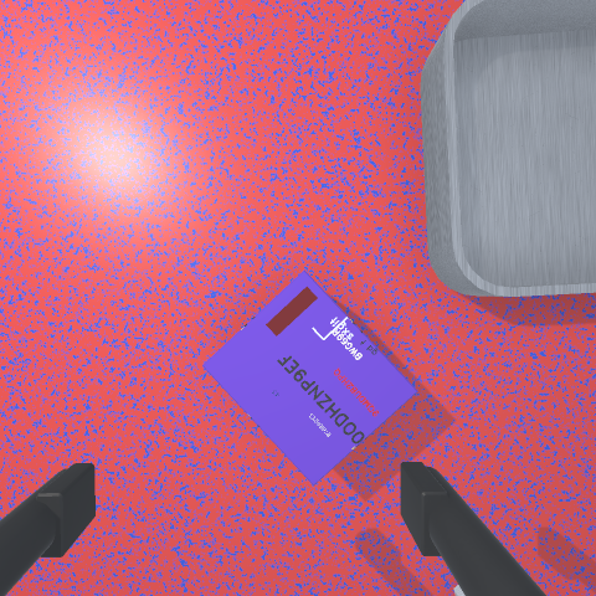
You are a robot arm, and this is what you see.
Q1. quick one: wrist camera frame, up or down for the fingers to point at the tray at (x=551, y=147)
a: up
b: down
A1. a

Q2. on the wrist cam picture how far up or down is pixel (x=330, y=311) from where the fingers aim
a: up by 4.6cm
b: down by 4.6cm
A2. a

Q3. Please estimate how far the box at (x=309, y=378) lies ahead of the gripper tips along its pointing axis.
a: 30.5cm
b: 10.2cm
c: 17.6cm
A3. b

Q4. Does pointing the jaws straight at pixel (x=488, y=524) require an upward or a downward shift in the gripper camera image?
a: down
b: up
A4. a

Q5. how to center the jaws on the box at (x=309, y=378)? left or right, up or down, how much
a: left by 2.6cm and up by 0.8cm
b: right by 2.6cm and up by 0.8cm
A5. b

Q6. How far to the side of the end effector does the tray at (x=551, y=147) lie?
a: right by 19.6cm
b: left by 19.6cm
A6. a

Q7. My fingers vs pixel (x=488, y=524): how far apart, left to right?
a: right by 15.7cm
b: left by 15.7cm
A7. a

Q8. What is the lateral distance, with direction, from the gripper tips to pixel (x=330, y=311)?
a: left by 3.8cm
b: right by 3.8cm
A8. b

